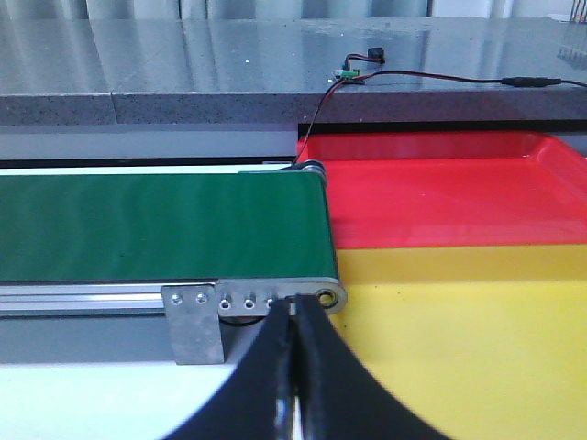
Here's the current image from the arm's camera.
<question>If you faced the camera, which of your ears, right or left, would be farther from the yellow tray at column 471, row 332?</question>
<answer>Right.</answer>
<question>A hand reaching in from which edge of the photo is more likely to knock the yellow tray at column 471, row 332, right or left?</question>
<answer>Right.</answer>
